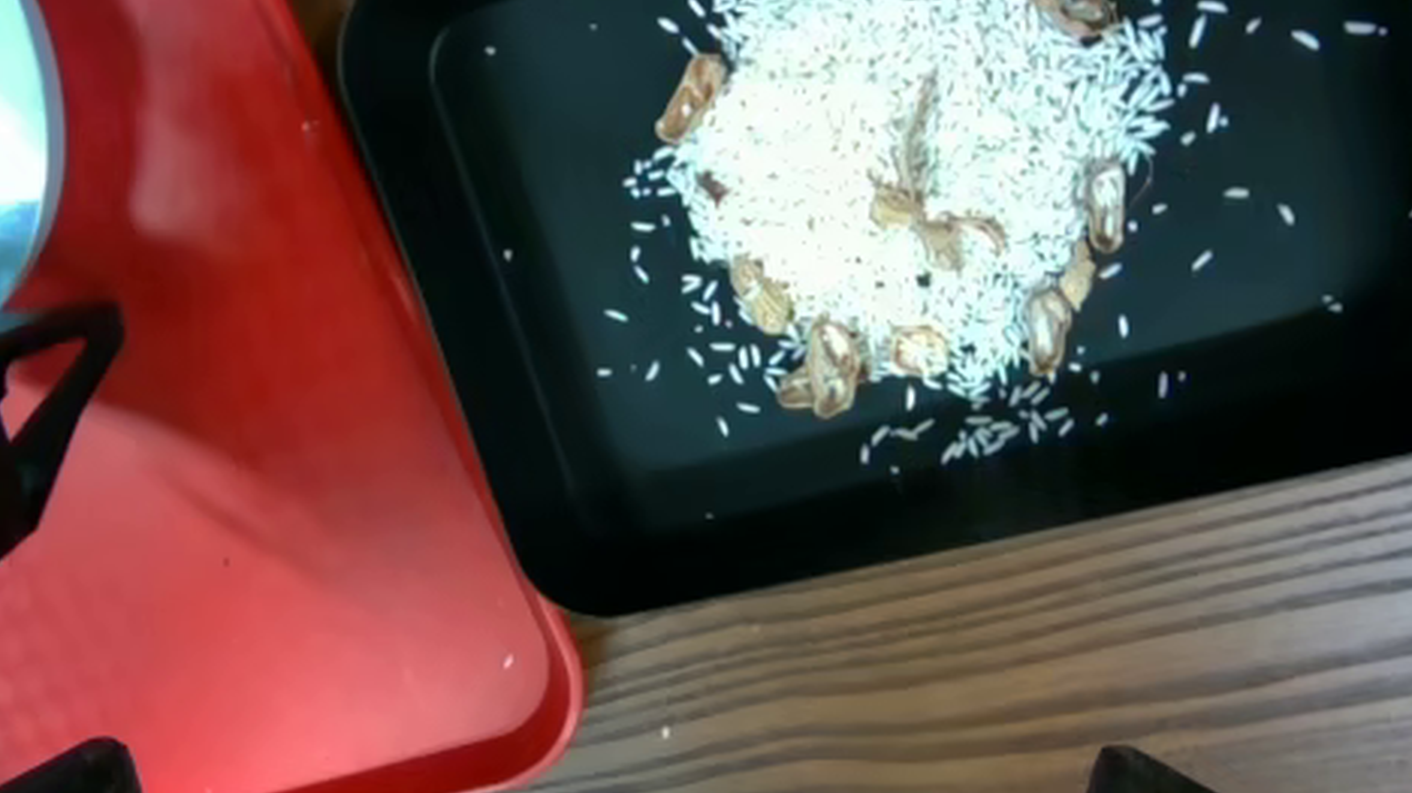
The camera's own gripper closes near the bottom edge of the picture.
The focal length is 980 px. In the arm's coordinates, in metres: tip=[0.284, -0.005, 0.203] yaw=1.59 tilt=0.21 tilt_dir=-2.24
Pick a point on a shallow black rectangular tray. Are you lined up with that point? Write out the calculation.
Shallow black rectangular tray: pixel (514, 61)
Going straight down, the gripper lands at: (725, 346)
Offset right in the image ≈ -0.062 m
Offset up in the image ≈ 0.080 m
Image right, in the arm's axes = (cos(yaw), sin(yaw)) = (cos(1.59), sin(1.59)) = (-0.019, 1.000)
Image up, in the arm's axes = (-sin(yaw), cos(yaw)) = (-1.000, -0.019)
Move = offset right × image right + offset up × image up = -0.062 × (-0.019, 1.000) + 0.080 × (-1.000, -0.019) = (-0.079, -0.064) m
Goal = tip + move = (0.284, -0.005) + (-0.079, -0.064) = (0.205, -0.069) m
Distance to move = √((-0.079)² + (-0.064)²) = 0.102 m
Lined up (within 0.02 m)? 0.102 ≥ 0.02, so no
